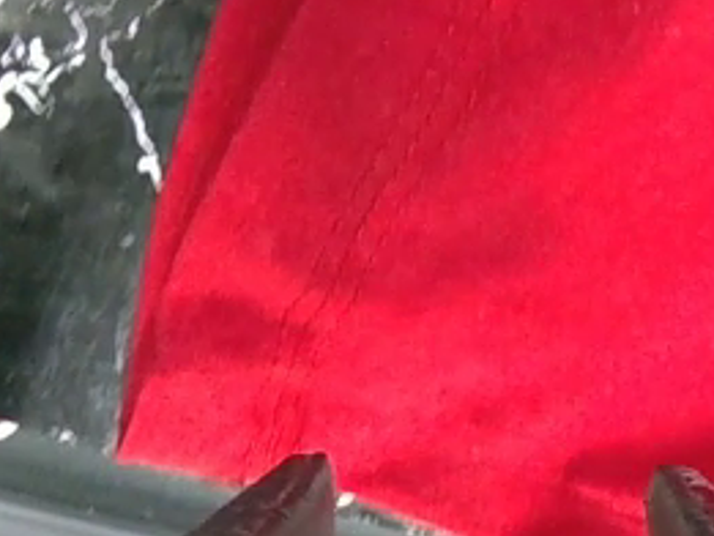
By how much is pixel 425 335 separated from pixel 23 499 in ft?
0.308

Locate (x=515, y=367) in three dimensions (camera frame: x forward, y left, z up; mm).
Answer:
(167, -25, -16)

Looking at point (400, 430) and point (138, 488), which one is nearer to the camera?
point (400, 430)

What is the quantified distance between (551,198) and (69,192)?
67 millimetres

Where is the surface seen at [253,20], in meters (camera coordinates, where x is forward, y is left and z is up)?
(0.137, 0.012, 0.030)

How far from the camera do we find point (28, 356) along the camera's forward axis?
172mm

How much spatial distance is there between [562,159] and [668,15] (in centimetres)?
2.4

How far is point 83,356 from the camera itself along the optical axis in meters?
0.172

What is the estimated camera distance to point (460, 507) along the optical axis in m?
0.179

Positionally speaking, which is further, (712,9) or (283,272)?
(283,272)

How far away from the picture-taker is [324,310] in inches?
6.33

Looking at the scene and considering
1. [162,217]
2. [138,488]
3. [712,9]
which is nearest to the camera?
[712,9]

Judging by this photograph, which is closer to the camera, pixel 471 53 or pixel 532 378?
pixel 471 53

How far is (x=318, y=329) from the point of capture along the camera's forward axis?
0.163 meters

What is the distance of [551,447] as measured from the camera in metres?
0.175

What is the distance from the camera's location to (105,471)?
7.94 inches

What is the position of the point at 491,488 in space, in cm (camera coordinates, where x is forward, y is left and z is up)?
(17.8, -2.3, -3.7)

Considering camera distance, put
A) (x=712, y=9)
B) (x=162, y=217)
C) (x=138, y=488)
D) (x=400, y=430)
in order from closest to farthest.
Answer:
1. (x=712, y=9)
2. (x=162, y=217)
3. (x=400, y=430)
4. (x=138, y=488)

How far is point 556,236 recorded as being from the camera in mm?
154

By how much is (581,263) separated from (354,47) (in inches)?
1.86

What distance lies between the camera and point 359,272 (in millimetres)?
157

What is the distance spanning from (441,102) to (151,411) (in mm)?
67

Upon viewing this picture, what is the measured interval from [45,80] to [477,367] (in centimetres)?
7.4
